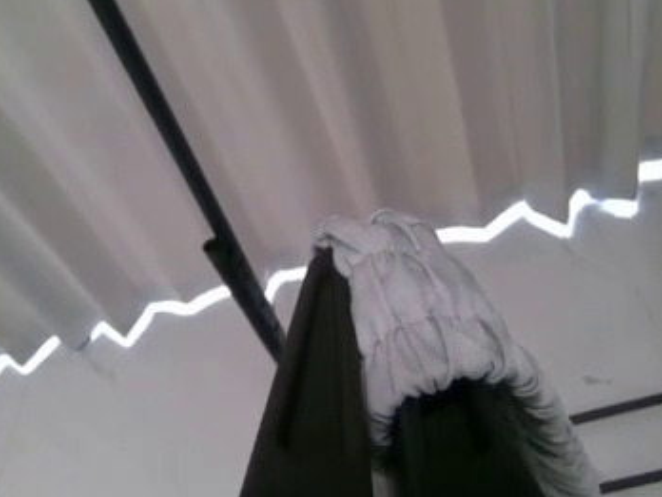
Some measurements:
From the lens, the spot at pixel (240,16) is about 1.2 m away.
The estimated distance from the spot at pixel (238,187) to the spot at pixel (432,162) is 0.5 m.
The Euclidean distance from the spot at pixel (299,14) to the spot at pixel (583,29) measures 0.6 m.
